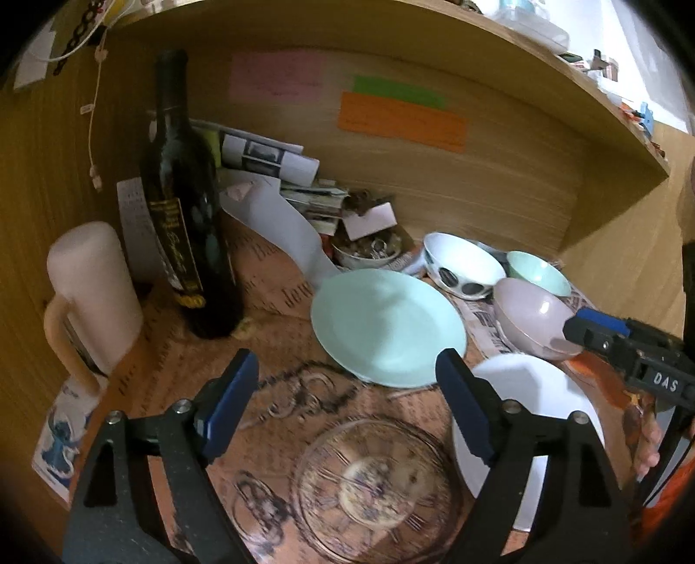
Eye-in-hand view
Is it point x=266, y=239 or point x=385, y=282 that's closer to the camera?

Point x=266, y=239

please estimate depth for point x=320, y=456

About 17.3 centimeters

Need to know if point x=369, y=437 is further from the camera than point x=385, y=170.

Nope

